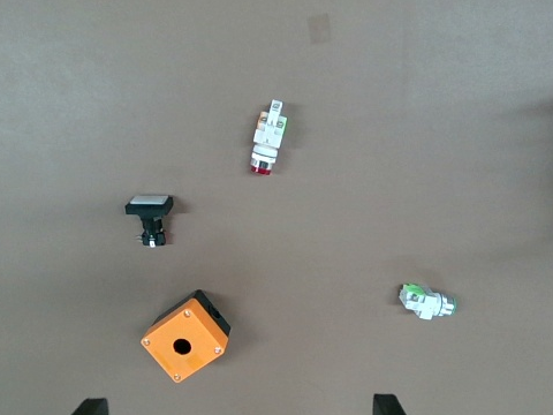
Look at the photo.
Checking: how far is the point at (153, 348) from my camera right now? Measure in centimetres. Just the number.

52.5

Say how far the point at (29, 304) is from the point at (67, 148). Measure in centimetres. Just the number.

22.3

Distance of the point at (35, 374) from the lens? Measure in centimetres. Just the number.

61.0

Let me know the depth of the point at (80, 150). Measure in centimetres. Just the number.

54.7

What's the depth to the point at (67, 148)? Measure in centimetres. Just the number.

54.7

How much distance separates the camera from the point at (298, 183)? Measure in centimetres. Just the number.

54.5

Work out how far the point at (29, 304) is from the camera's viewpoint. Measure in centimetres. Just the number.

59.0

